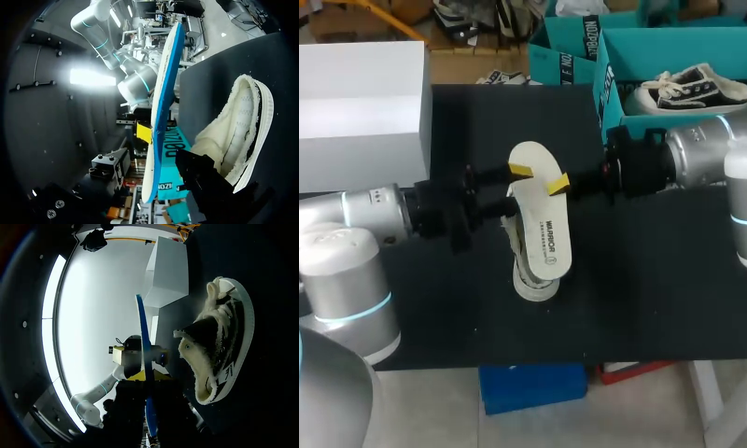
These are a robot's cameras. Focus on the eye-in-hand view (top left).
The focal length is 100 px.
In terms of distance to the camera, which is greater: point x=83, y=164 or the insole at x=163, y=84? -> Point x=83, y=164
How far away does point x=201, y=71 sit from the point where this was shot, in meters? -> 0.309m
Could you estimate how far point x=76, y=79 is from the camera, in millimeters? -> 1353mm
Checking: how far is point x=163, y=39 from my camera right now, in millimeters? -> 2721mm
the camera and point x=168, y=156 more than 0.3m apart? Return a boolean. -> True
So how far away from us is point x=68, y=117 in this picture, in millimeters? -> 1801mm
